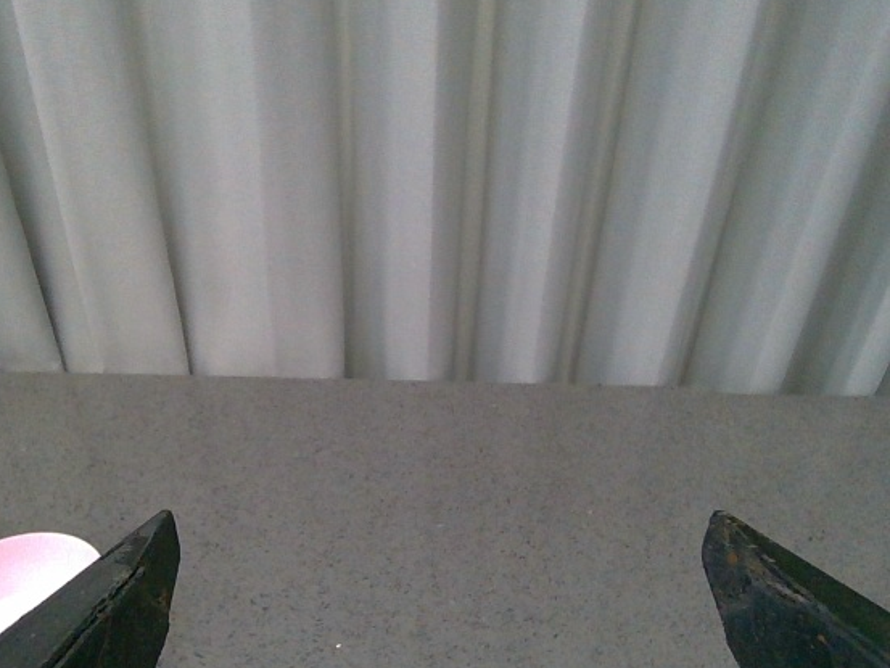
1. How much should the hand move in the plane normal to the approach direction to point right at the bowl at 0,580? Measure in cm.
26.3 left, 26.2 down
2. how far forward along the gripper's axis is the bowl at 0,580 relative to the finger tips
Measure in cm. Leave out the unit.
22.9
